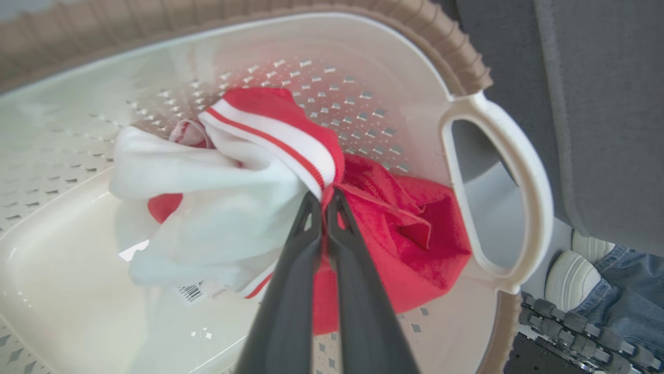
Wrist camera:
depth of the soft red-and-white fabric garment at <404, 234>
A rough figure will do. Approx. 5 inches
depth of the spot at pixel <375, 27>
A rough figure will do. Approx. 4 inches
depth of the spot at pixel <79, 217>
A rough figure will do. Approx. 7 inches
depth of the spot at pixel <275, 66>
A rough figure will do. Approx. 5 inches
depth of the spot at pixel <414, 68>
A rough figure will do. Approx. 4 inches
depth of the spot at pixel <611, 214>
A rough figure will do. Approx. 8 inches
